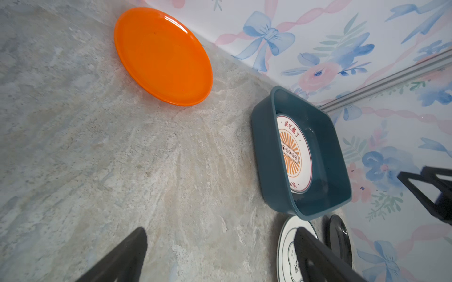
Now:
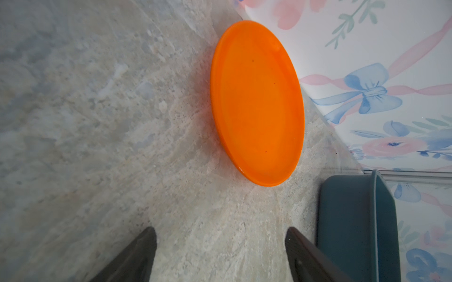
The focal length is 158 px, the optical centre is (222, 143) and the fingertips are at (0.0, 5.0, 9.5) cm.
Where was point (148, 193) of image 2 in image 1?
[94, 111]
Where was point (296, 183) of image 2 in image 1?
[222, 112]
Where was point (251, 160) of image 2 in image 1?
[168, 94]
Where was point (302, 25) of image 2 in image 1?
[189, 1]
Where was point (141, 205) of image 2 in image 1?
[91, 117]
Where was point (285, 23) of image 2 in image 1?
[177, 4]
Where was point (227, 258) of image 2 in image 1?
[165, 152]
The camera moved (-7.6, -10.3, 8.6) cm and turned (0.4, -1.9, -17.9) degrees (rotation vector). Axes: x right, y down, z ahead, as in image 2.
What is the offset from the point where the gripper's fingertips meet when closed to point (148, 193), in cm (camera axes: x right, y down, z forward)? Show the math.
Match in image 1: (94, 111)
Lens distortion: small
With the camera's turn undone = (94, 111) rotated by (-0.4, 1.9, 17.9) degrees = (118, 77)
Shift in y = 77 − 193 = -116 px
Pixels from centre = 77 − 143 = -66 px
Depth = (focal length × move down − pixels from centre × move ahead) / shift = (158 × (-10.3) − (-66) × 8.6) / (-116) = (-1627.4 − (-567.6)) / (-116) = -1059.8 / (-116) = 9.1 cm
Right of the camera ≈ -4.3 cm
Down from the camera ≈ 2.7 cm
Offset = (right, down, depth) − fingertips = (-4.3, 2.7, 9.1) − (0.0, 5.0, 9.5) = (-4.3, -2.3, -0.4) cm
If I closed now, would that point be between the fingertips? no
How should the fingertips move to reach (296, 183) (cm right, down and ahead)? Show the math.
Match in image 1: (222, 112)
Lens distortion: small, but non-square pixels can throw off triangulation
Estimated depth ≈ 22.2 cm
Right of the camera ≈ 10.4 cm
Down from the camera ≈ 5.2 cm
Offset = (right, down, depth) − fingertips = (10.4, 5.2, 22.2) − (0.0, 5.0, 9.5) = (10.4, 0.2, 12.7) cm
If I closed now, would that point be between the fingertips? no
